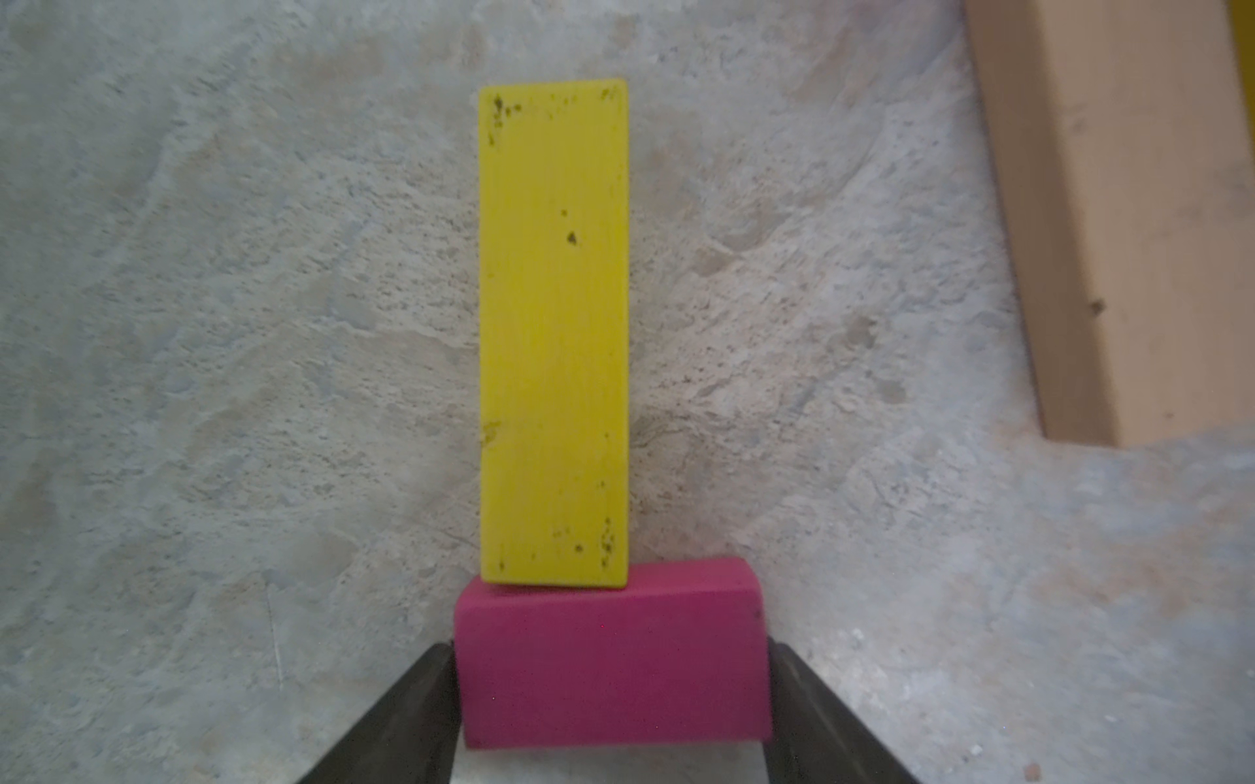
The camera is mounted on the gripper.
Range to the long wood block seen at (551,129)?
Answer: 78 mm
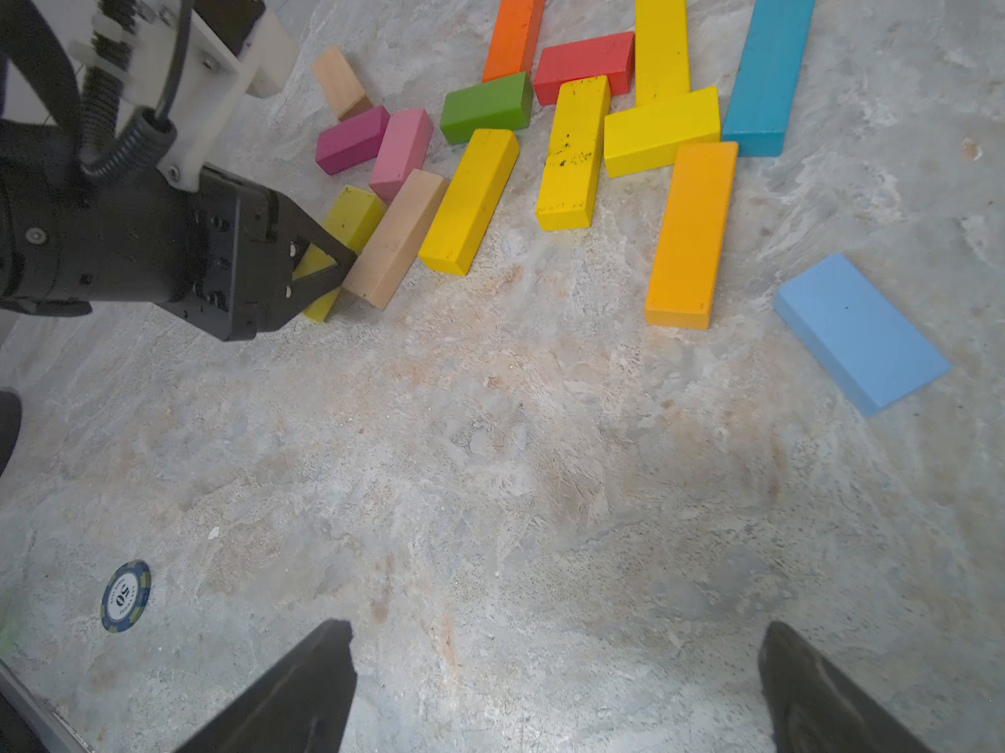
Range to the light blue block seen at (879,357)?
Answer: 164 mm
